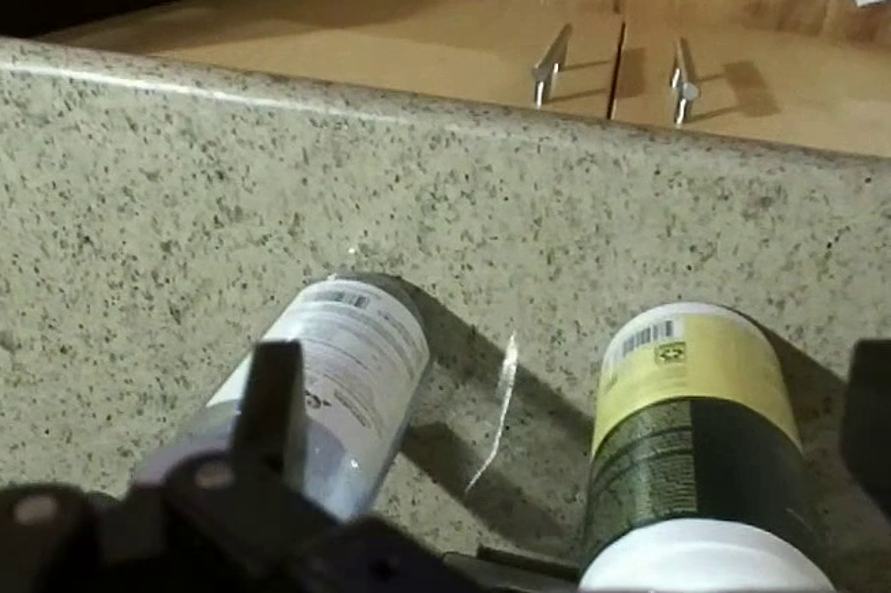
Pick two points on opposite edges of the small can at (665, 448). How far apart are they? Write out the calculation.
Actual span ≈ 7.7 cm
Edges: (591, 448), (801, 448)
Span in the image = 801 − 591 = 210 px
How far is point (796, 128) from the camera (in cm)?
64.0
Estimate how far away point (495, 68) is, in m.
0.745
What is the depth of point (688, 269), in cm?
47.3
